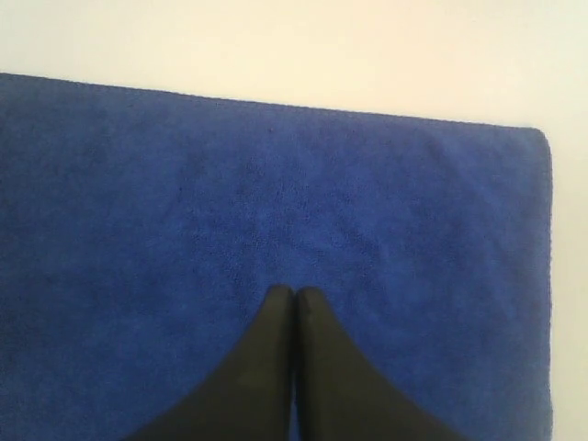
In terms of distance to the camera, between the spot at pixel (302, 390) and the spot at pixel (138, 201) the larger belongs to the spot at pixel (138, 201).
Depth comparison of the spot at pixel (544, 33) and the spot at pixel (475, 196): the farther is the spot at pixel (544, 33).
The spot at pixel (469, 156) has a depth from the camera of 9 inches.
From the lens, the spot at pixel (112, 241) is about 8 inches away.
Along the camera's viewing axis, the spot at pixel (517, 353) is 8 inches out.
